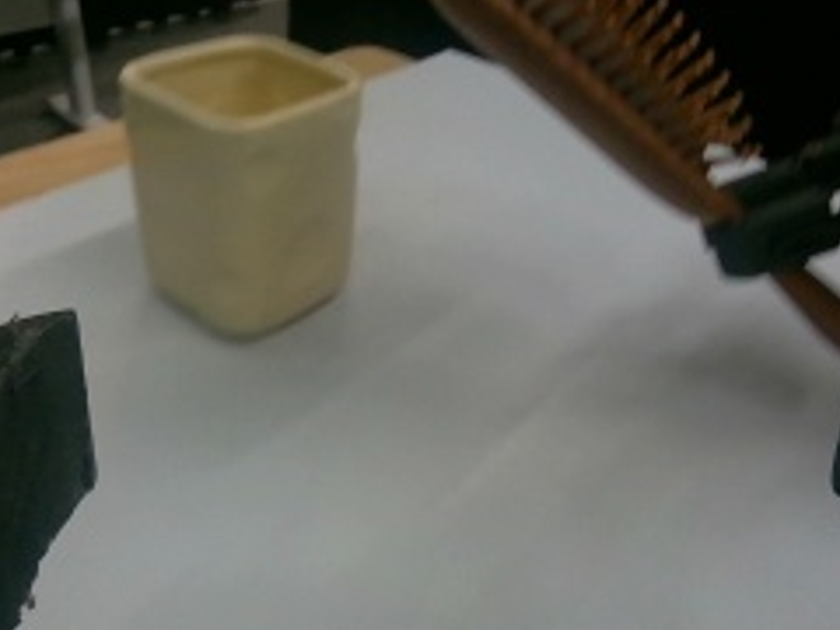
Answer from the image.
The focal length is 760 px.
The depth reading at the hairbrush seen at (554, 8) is 9 inches.
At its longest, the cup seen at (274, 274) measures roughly 6 inches.
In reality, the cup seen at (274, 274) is 4 inches wide.
